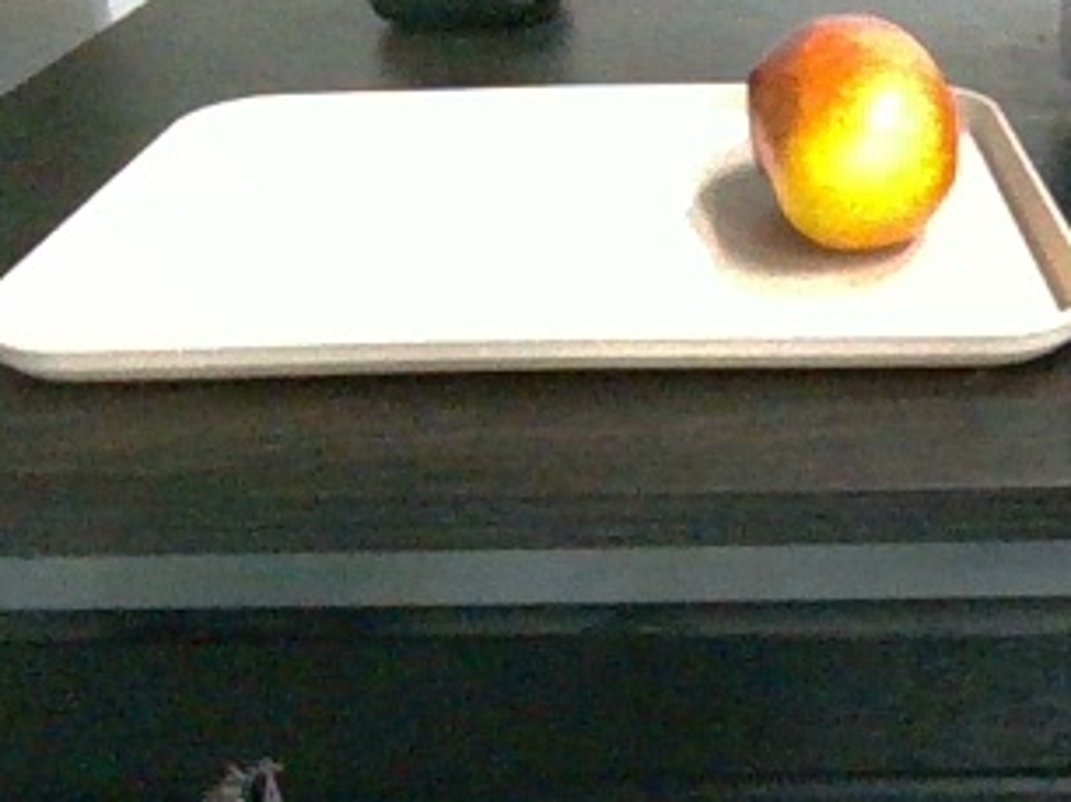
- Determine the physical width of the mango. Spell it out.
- Six centimetres
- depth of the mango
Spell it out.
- Forty-one centimetres
